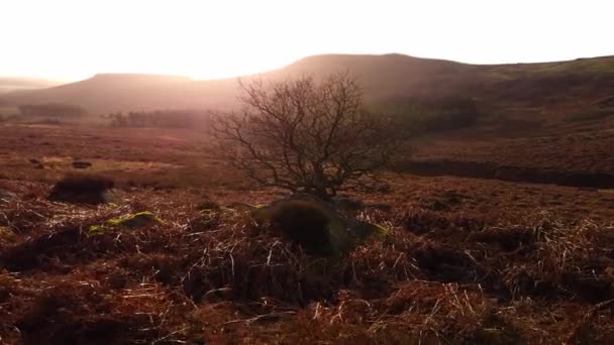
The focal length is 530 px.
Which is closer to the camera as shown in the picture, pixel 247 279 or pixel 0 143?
pixel 247 279

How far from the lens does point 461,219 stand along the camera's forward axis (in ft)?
48.4

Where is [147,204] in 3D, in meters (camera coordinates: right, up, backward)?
(-4.30, -0.86, -14.20)

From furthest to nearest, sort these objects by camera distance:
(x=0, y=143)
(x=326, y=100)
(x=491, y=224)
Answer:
(x=0, y=143) → (x=326, y=100) → (x=491, y=224)

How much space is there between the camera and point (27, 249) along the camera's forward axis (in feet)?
33.0

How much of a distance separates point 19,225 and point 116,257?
3.36 meters

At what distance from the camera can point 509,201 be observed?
2591 centimetres

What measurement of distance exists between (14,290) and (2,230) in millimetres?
3673

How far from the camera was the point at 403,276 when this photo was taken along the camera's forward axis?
1009cm

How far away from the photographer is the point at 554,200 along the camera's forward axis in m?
26.8

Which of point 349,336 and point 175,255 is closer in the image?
point 349,336

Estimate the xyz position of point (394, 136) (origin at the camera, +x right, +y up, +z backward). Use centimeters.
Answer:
(352, 144, -2117)

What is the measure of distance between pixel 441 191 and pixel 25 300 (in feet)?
75.4

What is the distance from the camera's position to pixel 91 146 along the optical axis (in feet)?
180

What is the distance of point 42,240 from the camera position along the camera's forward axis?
10.4 meters

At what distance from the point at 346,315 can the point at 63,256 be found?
5.69 meters

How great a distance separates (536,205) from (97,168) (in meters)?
28.0

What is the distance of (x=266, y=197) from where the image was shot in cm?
2505

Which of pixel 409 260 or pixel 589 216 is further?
pixel 589 216

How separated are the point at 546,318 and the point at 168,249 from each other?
6.91m

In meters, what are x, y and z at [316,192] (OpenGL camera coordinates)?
(0.33, -0.68, -18.22)

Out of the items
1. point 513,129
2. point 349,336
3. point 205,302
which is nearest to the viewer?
point 349,336

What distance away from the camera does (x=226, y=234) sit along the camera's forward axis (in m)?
10.6
